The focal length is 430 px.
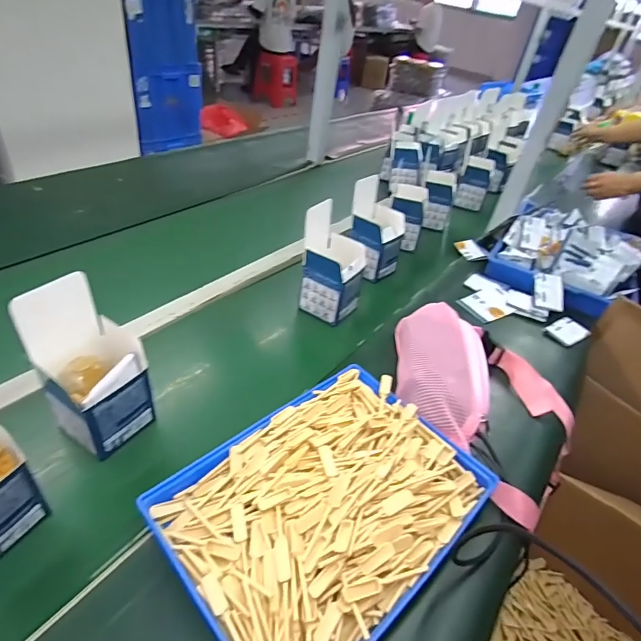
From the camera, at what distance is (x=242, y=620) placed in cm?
35.5

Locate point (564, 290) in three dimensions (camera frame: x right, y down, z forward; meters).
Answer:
(0.478, -0.059, 0.834)

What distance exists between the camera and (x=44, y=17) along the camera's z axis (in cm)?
176.6

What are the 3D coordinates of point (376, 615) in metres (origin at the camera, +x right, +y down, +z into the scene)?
(0.050, 0.260, 0.376)

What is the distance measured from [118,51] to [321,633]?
96.29 inches

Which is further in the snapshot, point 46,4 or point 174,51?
point 174,51

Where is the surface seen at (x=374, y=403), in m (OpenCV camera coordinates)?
(0.069, 0.106, 0.544)

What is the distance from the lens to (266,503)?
42.8 centimetres

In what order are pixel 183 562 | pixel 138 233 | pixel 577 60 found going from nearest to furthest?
pixel 183 562, pixel 577 60, pixel 138 233

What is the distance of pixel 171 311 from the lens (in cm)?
70.2

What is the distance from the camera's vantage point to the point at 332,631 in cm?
35.4

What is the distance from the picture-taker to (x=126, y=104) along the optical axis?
7.081 ft

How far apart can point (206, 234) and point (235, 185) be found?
189 millimetres

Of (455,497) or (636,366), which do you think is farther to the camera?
(636,366)

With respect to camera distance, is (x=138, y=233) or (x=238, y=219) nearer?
(x=138, y=233)

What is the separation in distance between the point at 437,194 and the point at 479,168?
224 millimetres

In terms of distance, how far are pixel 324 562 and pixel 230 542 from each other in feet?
0.306

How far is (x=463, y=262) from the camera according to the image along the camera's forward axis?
959 mm

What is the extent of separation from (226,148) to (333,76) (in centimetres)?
37.4

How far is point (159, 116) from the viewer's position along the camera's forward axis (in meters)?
2.290

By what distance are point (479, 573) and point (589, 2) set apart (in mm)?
957

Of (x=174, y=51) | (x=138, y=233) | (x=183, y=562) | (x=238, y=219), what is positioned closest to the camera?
(x=183, y=562)

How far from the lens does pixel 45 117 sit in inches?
76.34
